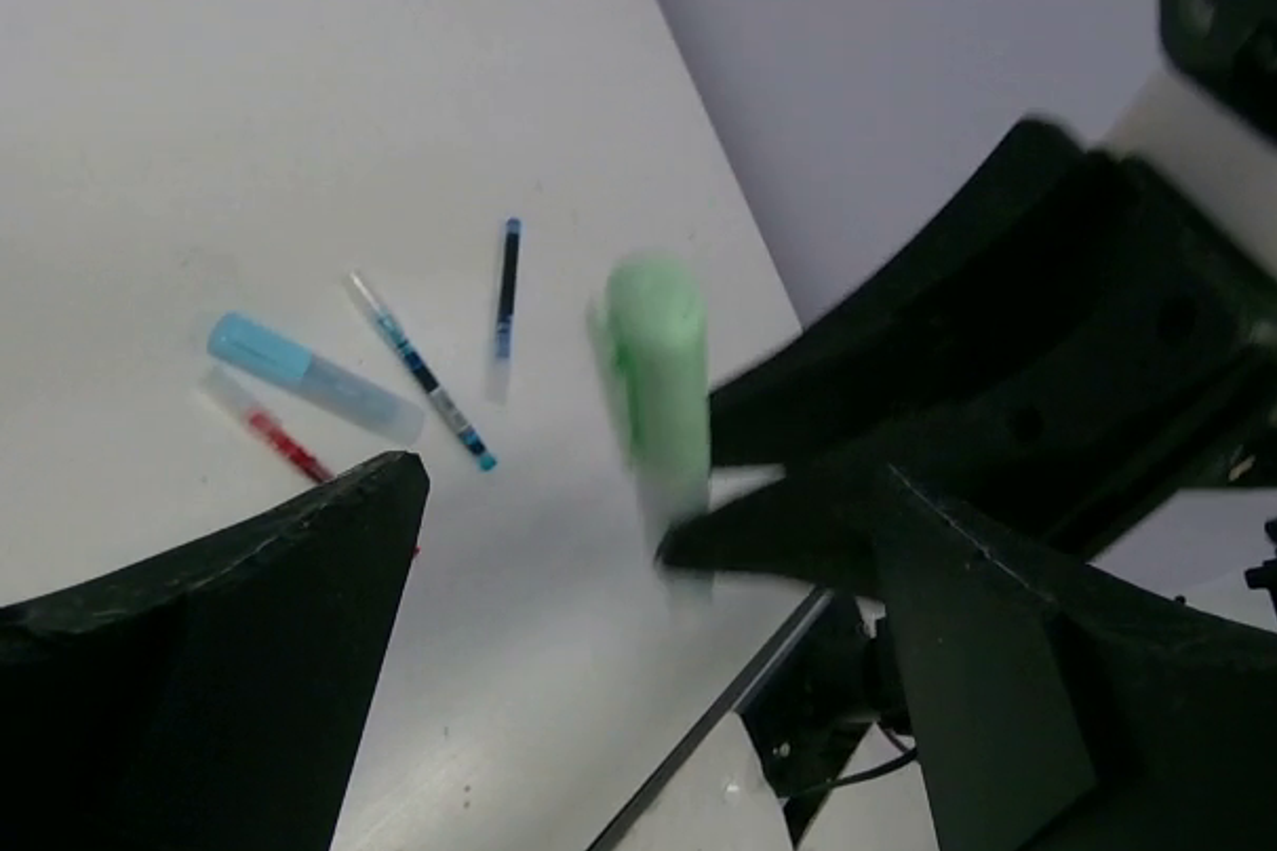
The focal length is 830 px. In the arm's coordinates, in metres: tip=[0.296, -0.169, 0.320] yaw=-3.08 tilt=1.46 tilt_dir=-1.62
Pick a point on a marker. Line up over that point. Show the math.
Marker: pixel (654, 388)
Spot straight below the gripper: (108, 682)
Gap right in the image ≈ -0.006 m, after correcting for the viewing angle (in raw pixels, the point is right of the landing spot)
Gap up in the image ≈ 0.012 m
Image right, in the arm's axes = (cos(yaw), sin(yaw)) = (cos(-3.08), sin(-3.08)) = (-0.998, -0.062)
Image up, in the arm's axes = (-sin(yaw), cos(yaw)) = (0.062, -0.998)
Move = gap right × image right + gap up × image up = -0.006 × (-0.998, -0.062) + 0.012 × (0.062, -0.998) = (0.007, -0.012) m
Goal = tip + move = (0.296, -0.169) + (0.007, -0.012) = (0.303, -0.181) m
Distance to move = √(0.007² + (-0.012)²) = 0.014 m
Lined up before the move (within 0.02 m)? 0.014 < 0.02, so yes
